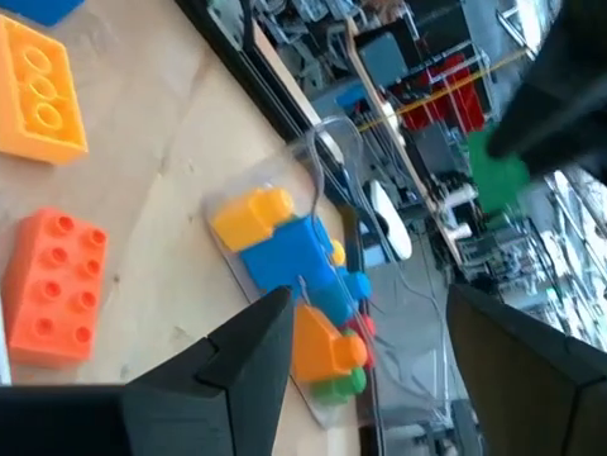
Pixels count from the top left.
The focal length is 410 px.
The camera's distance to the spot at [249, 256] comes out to 13.1 inches.
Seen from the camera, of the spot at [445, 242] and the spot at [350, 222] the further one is the spot at [445, 242].
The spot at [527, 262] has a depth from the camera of 170.8 inches.
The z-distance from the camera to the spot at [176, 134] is 12.9 inches.
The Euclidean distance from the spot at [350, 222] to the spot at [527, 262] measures 175.9 inches.
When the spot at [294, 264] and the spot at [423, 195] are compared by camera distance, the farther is the spot at [423, 195].
